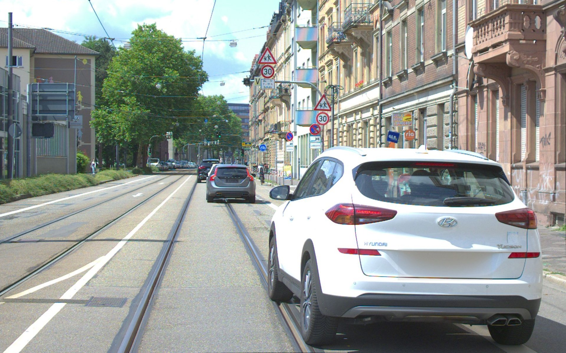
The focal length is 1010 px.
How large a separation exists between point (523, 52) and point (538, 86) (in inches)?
69.1

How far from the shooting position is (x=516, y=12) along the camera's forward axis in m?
22.4

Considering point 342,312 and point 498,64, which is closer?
point 342,312

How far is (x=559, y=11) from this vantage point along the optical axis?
2201 cm

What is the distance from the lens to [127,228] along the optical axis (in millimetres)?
21634

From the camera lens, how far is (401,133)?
37449mm

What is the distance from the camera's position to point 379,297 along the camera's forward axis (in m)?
7.16

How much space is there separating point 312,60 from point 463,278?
234 feet

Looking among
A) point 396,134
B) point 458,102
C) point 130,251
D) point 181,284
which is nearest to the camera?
point 181,284

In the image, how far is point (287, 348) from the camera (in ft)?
26.8

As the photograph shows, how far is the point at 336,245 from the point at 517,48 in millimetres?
15996

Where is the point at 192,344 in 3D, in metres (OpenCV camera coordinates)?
(-0.73, 1.42, 8.36)

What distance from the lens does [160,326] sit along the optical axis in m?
9.08

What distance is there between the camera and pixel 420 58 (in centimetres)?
3679

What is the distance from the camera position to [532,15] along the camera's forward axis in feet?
73.0

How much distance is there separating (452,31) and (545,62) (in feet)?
34.8

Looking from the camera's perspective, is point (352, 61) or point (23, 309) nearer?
point (23, 309)

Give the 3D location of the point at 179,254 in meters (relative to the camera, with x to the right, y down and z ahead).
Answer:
(-1.64, 1.32, 16.39)

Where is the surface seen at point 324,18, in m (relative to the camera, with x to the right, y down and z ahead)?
(3.02, -10.79, 71.11)

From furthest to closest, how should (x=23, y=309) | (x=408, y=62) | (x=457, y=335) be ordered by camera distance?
1. (x=408, y=62)
2. (x=23, y=309)
3. (x=457, y=335)

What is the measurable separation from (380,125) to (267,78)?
5726 mm

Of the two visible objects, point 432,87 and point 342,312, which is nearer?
point 342,312

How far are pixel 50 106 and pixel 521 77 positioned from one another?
50.8 metres
